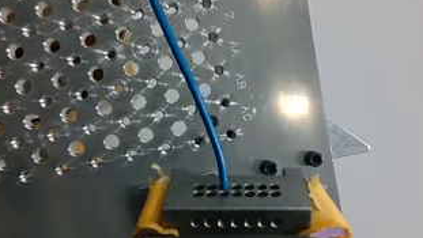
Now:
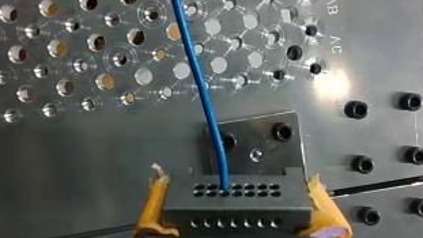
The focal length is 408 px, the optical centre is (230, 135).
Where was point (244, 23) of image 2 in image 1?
[166, 99]
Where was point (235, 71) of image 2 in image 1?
[161, 140]
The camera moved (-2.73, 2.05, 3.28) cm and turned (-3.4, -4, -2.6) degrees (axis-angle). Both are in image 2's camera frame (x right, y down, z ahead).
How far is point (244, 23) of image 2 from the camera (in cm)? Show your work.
Match in image 1: (166, 99)
Lens distortion: small
Corrected for the turn = (166, 99) rotated by (3.4, 4, 2.6) degrees = (197, 73)
Parallax in y = 73 - 23 = 50 px
Pixels from centre = 73 - 135 = -62 px
Depth = (focal length * move down - pixels from centre * move ahead) / parallax = (408 * 2.05 - (-62) * 3.28) / 50 = (836.4 - (-203.36)) / 50 = 1039.76 / 50 = 20.8 cm
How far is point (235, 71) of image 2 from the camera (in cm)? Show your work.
Match in image 1: (161, 140)
Lens distortion: small
Corrected for the turn = (161, 140) rotated by (3.4, 4, 2.6) degrees = (190, 113)
Parallax in x = 190 - 235 = -45 px
Pixels from centre = 190 - 230 = -40 px
Depth = (focal length * move right - pixels from centre * move ahead) / parallax = (408 * (-2.73) - (-40) * 3.28) / (-45) = (-1113.84 - (-131.2)) / (-45) = -982.64 / (-45) = 21.8 cm
